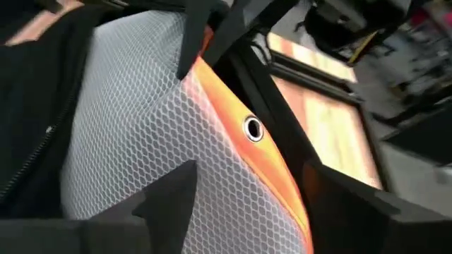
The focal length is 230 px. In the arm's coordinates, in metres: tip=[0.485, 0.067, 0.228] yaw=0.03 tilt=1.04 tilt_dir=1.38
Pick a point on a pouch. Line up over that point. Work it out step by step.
Pouch: pixel (211, 162)
Where the gripper would land: (248, 167)
Error right in the image: about -0.017 m
Error up in the image: about 0.001 m
Image right, in the arm's axes = (cos(yaw), sin(yaw)) = (cos(0.03), sin(0.03)) = (1.000, 0.030)
Image up, in the arm's axes = (-sin(yaw), cos(yaw)) = (-0.030, 1.000)
Move = error right * image right + error up * image up = -0.017 * (1.000, 0.030) + 0.001 * (-0.030, 1.000) = (-0.017, 0.000) m
Goal = tip + move = (0.485, 0.067) + (-0.017, 0.000) = (0.468, 0.067) m
Length of the move = sqrt((-0.017)^2 + 0.000^2) = 0.017 m
Lined up to begin with (within 0.02 m)? 0.017 < 0.02, so yes
